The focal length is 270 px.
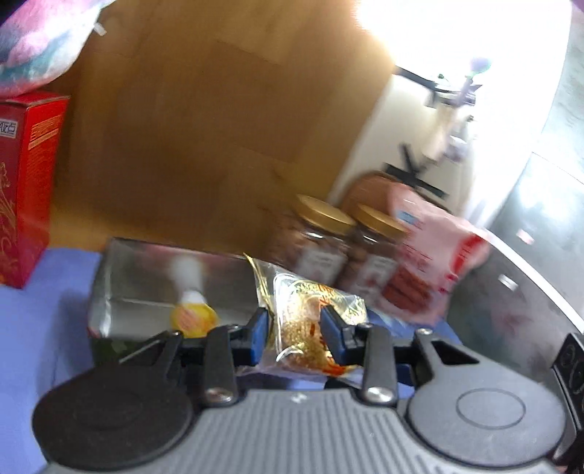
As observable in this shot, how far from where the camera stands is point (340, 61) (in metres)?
0.295

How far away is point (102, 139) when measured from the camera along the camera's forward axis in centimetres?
24.4

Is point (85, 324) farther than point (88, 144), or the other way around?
point (88, 144)

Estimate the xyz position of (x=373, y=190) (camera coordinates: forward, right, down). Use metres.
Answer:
(0.442, 0.126, -0.101)

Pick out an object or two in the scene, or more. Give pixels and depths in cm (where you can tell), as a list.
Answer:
- pink bag [427,263]: 44.2 cm
- shiny foil-lined box [145,276]
- small yellow cup [193,315]
- blue-covered bench [43,328]

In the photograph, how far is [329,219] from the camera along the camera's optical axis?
0.348 m

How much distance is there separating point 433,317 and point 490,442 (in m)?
0.526

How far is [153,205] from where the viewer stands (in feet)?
1.058

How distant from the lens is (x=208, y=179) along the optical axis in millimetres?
336

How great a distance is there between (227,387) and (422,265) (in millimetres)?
449

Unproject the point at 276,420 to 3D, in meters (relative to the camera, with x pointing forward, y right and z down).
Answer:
(0.051, -0.005, 0.037)

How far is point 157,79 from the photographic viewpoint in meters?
0.234

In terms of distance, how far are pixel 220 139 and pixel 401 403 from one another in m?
0.333

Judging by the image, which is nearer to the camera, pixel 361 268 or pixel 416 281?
pixel 361 268

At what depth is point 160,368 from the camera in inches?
2.57

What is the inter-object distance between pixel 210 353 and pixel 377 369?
0.051 m

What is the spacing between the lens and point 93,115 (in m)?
0.222

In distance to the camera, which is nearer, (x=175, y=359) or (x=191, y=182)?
(x=175, y=359)
